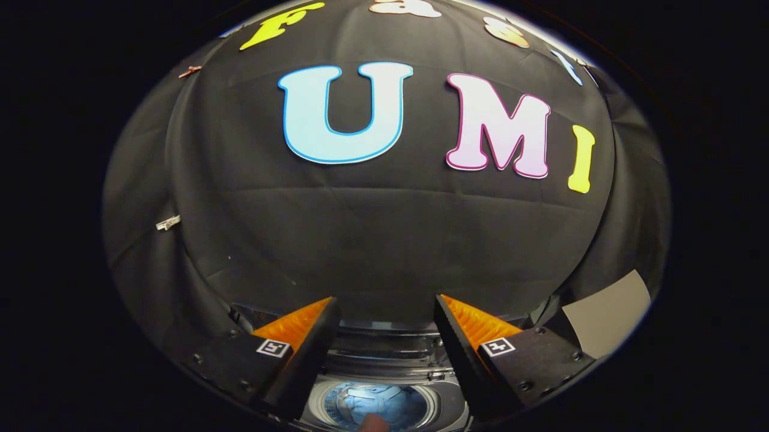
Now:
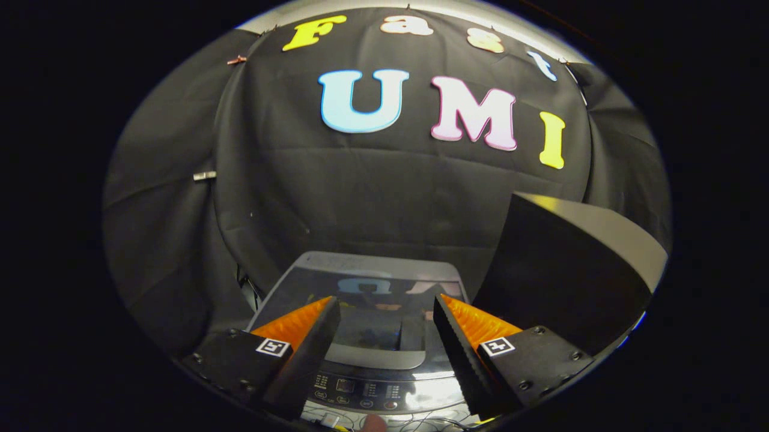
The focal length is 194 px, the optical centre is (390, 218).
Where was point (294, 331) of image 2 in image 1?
on the gripper
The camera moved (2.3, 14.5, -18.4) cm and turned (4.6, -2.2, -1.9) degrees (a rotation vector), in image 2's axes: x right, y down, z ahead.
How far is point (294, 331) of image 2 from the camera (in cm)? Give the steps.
Same point in image 1: it moves with the camera, so can't triangulate
Depth ≈ 8.6 cm
